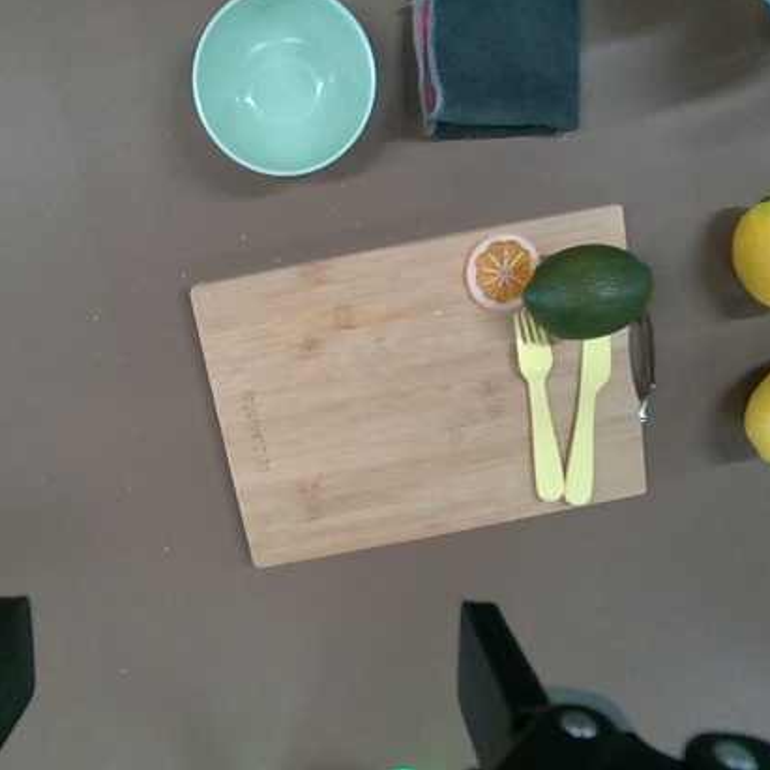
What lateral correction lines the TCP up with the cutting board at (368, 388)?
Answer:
67 mm right
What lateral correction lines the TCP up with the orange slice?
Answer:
166 mm right
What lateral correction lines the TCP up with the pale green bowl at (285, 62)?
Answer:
4 mm right
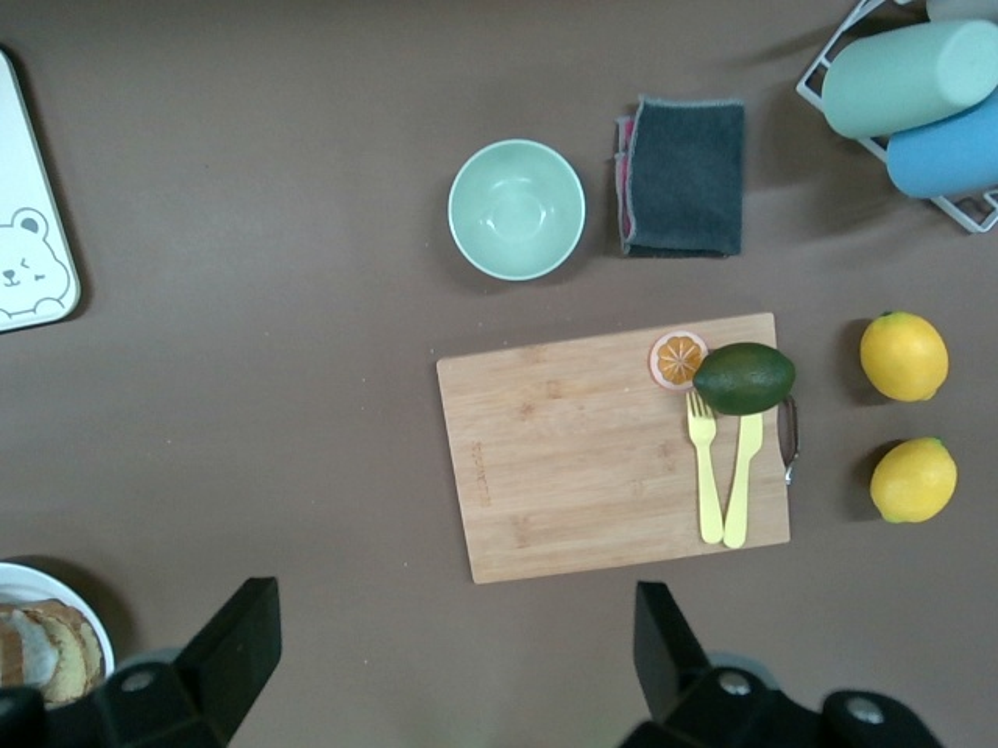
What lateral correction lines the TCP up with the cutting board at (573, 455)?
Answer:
85 mm right
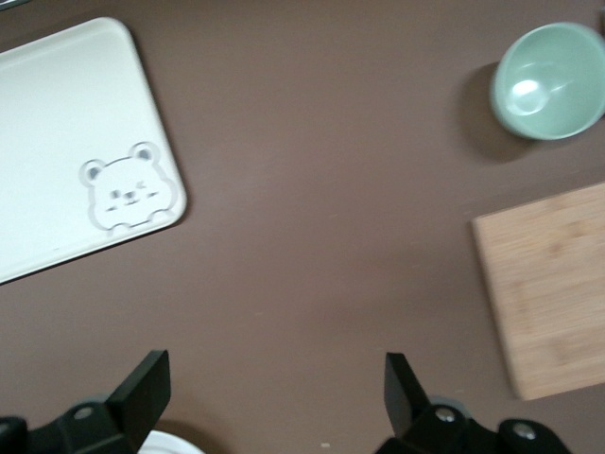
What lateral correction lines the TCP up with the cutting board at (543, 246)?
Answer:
302 mm right
